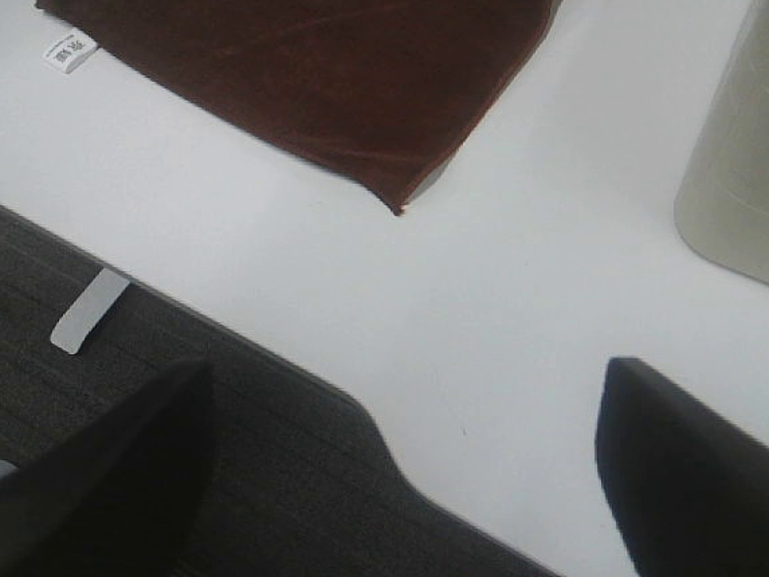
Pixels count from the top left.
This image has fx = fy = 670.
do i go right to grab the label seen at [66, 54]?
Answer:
no
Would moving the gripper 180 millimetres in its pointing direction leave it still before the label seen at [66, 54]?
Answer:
yes
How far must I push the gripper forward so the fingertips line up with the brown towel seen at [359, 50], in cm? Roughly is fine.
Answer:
37 centimetres
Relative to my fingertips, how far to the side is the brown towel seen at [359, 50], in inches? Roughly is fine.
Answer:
1 inch left
